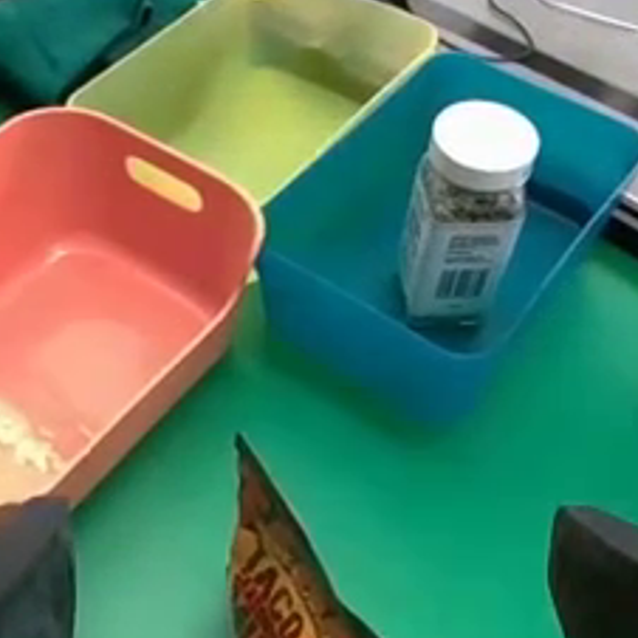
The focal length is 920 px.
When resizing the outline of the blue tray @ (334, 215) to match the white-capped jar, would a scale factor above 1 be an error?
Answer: yes
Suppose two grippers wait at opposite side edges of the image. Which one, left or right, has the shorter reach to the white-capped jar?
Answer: right
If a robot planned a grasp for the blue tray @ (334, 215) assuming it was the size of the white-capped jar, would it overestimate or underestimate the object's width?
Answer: underestimate
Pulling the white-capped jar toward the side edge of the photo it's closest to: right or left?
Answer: right
